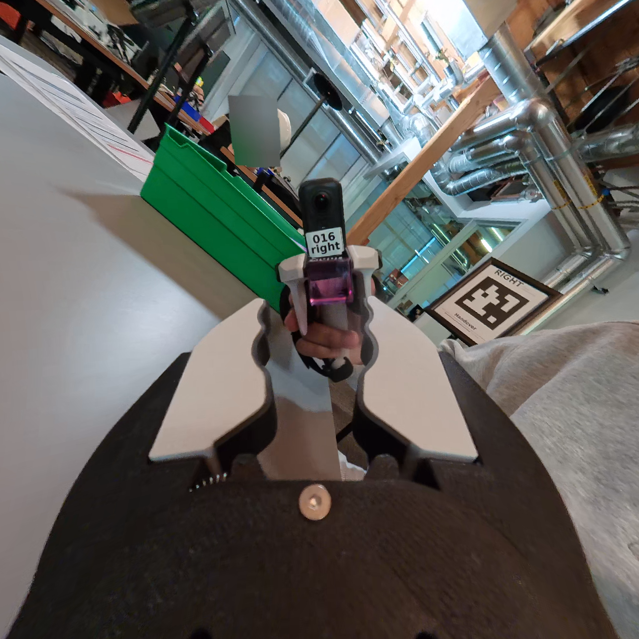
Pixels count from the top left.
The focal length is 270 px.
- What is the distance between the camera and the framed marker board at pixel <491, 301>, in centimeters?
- 88.2 cm
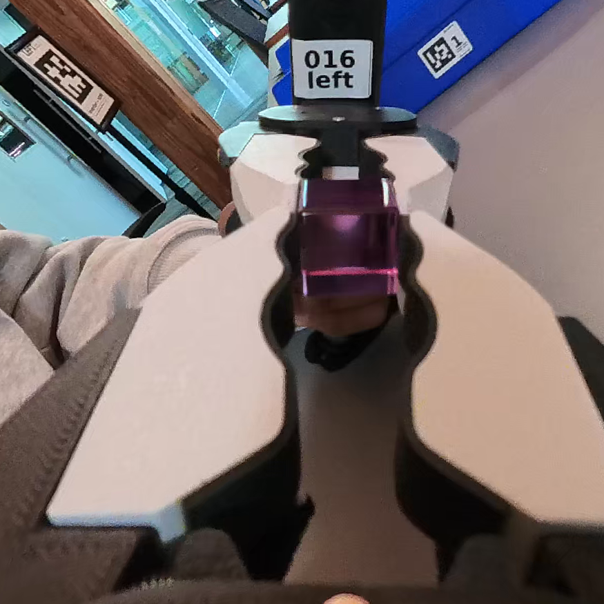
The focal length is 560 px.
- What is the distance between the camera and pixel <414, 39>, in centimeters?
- 43.9 cm
